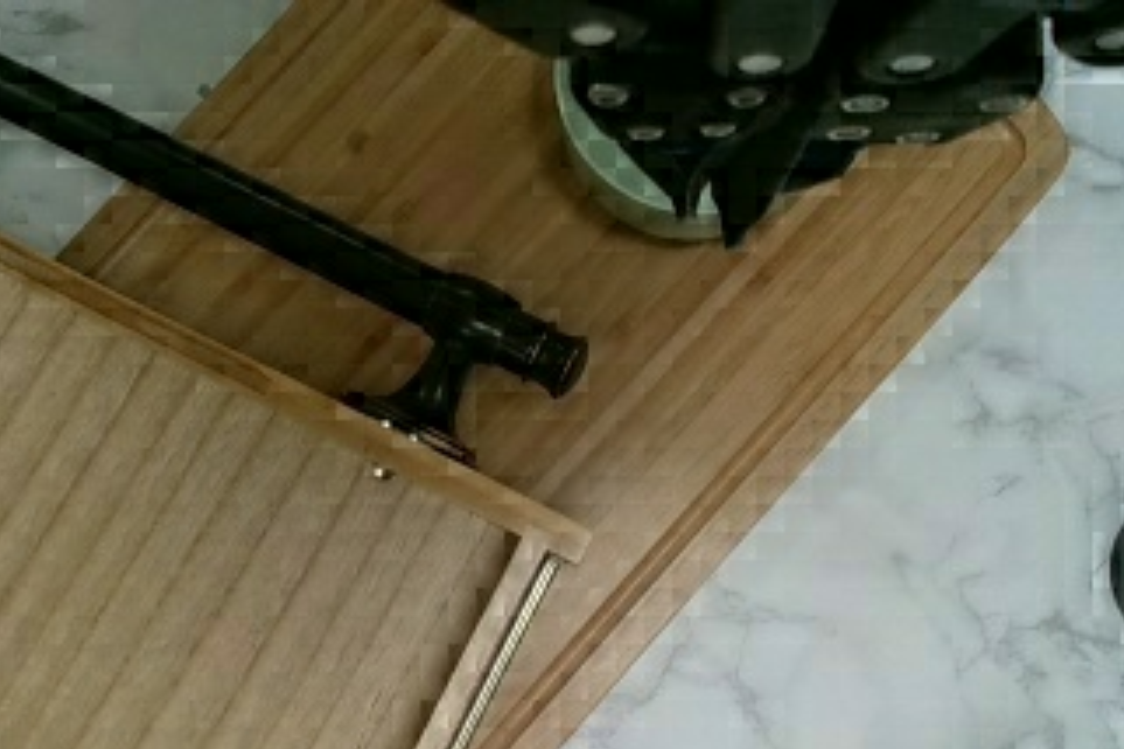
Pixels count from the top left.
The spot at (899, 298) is 2 centimeters above the counter.
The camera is 46 centimeters above the counter.
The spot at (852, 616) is 0 centimeters above the counter.
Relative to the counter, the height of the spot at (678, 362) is 2 centimeters.
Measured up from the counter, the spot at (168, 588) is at 3 centimeters.
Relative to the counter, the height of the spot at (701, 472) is 2 centimeters.
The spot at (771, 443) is 2 centimeters above the counter.
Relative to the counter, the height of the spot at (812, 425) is 2 centimeters.
